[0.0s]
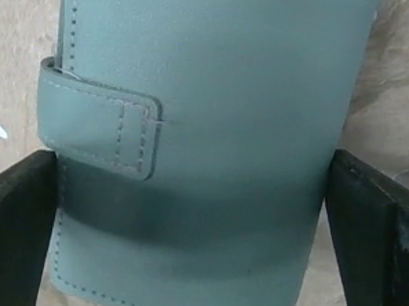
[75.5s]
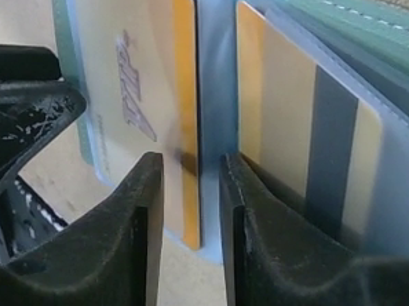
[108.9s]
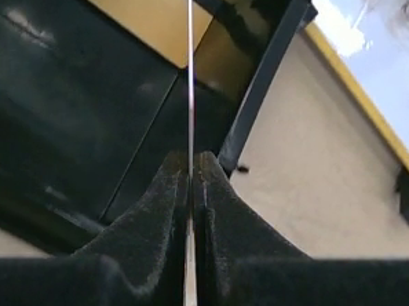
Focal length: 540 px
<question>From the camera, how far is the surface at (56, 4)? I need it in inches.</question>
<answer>Somewhere near 9.9 in.</answer>
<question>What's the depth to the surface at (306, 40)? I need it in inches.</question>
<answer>12.8 in from the camera.</answer>
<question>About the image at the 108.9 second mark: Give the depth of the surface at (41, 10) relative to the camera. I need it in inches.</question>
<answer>About 9.8 in.</answer>
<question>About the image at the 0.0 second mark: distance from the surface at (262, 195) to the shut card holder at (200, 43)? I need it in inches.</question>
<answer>That's roughly 1.6 in.</answer>
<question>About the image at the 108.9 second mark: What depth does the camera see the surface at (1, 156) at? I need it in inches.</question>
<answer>About 9.5 in.</answer>
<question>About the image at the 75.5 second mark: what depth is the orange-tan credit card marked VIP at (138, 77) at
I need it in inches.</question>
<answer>Roughly 6.2 in from the viewpoint.</answer>
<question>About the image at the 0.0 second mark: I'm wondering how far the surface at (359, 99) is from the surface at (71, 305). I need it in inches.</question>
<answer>About 5.8 in.</answer>
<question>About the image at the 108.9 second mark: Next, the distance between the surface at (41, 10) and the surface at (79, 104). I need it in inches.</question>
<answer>Approximately 1.9 in.</answer>
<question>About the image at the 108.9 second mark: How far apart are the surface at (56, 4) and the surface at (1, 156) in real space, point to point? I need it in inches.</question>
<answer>~3.0 in</answer>
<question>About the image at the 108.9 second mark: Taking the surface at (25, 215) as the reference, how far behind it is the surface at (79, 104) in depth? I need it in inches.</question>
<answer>Approximately 1.9 in.</answer>
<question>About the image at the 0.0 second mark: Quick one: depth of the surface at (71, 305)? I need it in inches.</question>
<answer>Roughly 8.9 in.</answer>
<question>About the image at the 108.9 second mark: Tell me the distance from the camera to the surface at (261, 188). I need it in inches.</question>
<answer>About 12.2 in.</answer>
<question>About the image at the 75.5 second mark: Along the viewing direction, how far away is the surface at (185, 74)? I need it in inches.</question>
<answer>Looks like 5.5 in.</answer>
